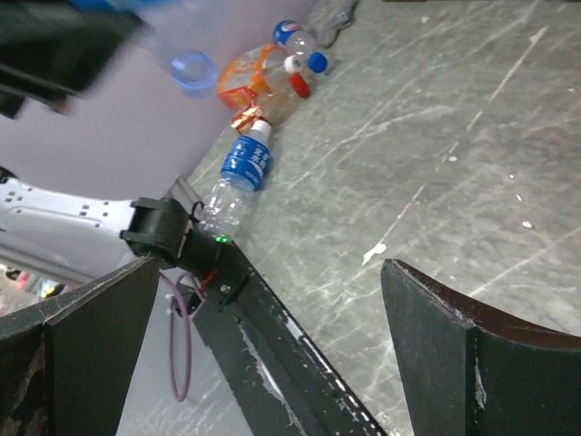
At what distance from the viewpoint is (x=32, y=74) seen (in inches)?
9.36

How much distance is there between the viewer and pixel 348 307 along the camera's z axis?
435 mm

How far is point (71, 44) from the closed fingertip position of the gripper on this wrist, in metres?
0.189

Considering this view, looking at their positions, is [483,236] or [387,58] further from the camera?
[387,58]

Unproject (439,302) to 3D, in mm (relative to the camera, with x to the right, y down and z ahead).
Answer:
(36, 21, 96)

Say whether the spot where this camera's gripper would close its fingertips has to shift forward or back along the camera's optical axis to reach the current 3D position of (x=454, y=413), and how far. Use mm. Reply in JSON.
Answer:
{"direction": "back", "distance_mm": 63}

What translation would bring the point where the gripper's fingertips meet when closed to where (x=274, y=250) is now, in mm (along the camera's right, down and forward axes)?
(-15, 28, 408)

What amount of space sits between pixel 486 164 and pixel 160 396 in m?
0.530

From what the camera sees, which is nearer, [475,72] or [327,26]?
[475,72]

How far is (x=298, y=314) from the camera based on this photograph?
476mm

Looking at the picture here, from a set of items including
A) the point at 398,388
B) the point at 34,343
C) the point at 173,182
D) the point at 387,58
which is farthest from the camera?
the point at 173,182

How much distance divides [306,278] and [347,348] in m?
0.109

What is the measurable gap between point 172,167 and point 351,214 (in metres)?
0.490

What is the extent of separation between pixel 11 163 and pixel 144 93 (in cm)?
26.8

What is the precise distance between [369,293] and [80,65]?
0.333 m

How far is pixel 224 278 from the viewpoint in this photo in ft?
1.941

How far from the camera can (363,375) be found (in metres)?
0.387

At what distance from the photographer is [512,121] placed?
1.327 feet

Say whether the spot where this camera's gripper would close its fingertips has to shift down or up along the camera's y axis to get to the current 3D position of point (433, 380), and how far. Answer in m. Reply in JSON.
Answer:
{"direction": "down", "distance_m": 0.022}

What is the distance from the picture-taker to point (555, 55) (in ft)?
1.331

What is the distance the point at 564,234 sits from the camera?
12.91 inches

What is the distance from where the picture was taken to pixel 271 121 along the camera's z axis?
2.273ft

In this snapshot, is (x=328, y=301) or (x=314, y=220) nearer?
(x=328, y=301)

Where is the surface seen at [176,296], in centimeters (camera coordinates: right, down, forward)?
(-18.1, 12.4, 62.1)

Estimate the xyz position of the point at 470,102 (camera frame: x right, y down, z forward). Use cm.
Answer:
(20.5, -13.2, 45.0)

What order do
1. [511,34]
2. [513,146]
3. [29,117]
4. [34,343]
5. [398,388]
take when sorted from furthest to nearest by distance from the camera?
[29,117], [511,34], [513,146], [398,388], [34,343]

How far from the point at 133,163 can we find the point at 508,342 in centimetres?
82.1
